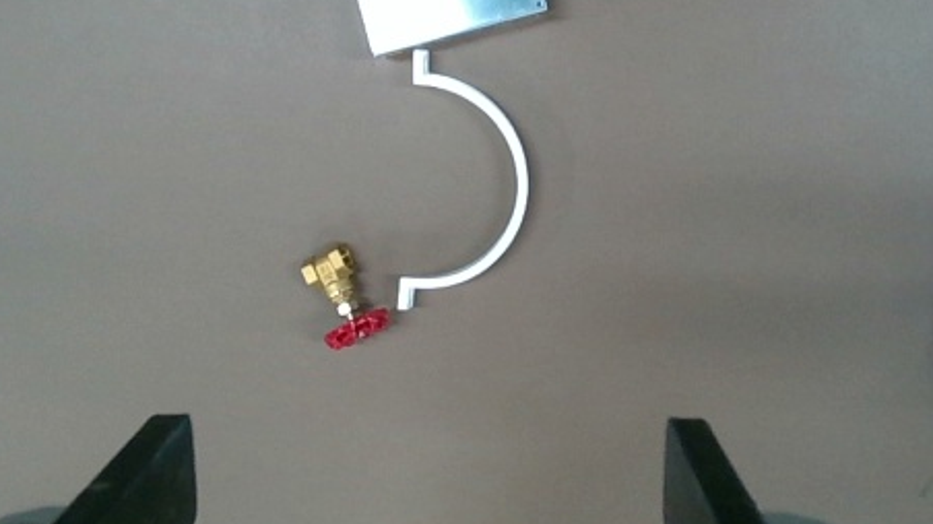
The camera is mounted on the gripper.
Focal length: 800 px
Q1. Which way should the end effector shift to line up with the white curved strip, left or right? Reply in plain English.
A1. To center on the white curved strip, the arm must translate left.

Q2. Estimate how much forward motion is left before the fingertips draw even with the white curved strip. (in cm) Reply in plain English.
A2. The approach-axis offset between the TCP and the white curved strip is 43.8 centimeters.

